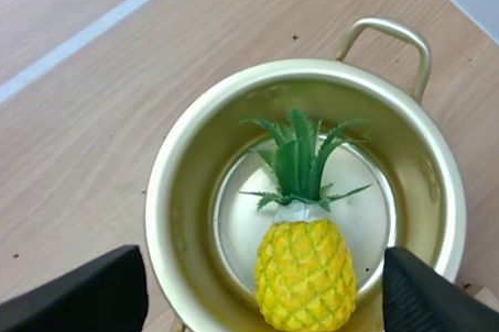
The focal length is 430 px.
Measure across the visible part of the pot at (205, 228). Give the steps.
Physical size: about 16.1 cm
Opposite edges: (150, 253), (459, 176)
Apparent size = sqrt((459 - 150)^2 + (253 - 176)^2) = 318 px
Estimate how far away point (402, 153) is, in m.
0.261
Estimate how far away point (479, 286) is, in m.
0.264
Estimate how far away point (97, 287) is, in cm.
9.2
